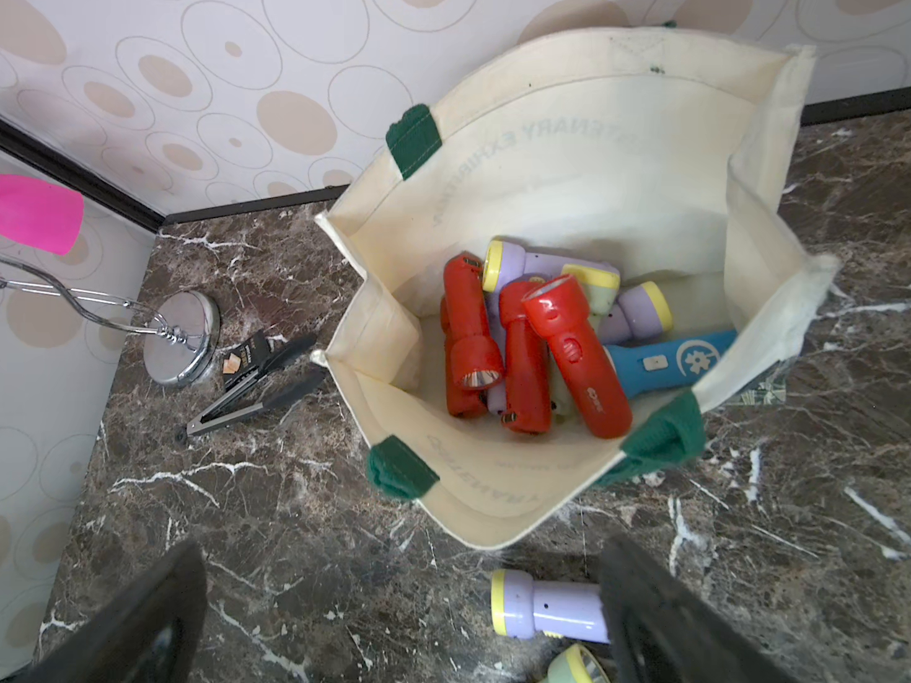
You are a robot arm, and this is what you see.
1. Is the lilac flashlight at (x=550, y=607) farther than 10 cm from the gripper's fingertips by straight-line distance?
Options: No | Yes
Yes
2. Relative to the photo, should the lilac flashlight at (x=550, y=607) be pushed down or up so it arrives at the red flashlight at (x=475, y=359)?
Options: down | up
up
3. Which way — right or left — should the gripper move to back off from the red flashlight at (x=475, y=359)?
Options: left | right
left
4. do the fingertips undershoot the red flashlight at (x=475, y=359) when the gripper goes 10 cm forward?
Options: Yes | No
Yes
